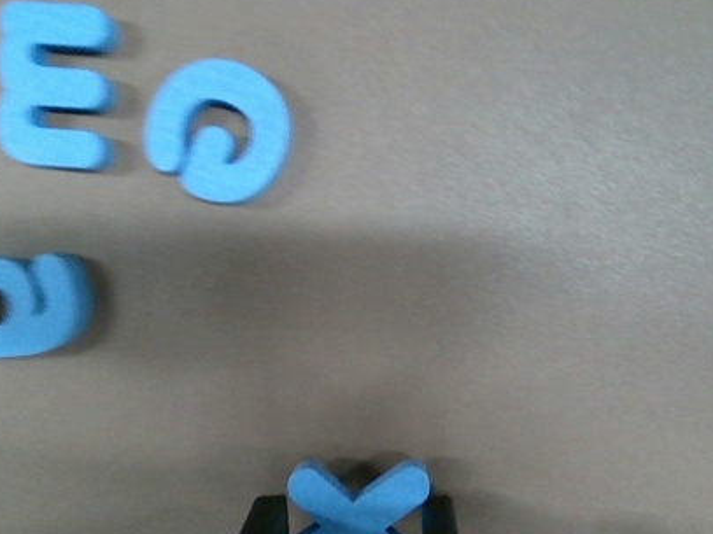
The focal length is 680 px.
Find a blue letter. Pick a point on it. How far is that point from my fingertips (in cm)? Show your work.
Where the fingertips would meet: at (353, 531), depth ~ 16.4 cm
Blue letter: at (37, 88), depth ~ 15.2 cm
Forward = object depth - fingertip depth = 15.2 - 16.4 = -1.2 cm
Right of the fingertips ~ -7.1 cm
Down from the fingertips ~ -10.4 cm
Distance = sqrt(forward**2 + right**2 + down**2) = sqrt((-1.2)**2 + (-7.1)**2 + (-10.4)**2) = 12.6 cm
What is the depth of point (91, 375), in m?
0.163
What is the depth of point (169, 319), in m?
0.162
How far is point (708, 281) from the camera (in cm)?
15.8
